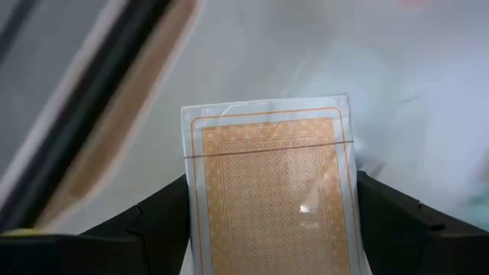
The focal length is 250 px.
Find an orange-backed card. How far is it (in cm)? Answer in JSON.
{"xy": [272, 190], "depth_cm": 8.9}
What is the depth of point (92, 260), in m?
0.044
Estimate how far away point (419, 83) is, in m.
0.167
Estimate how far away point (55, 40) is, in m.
0.189
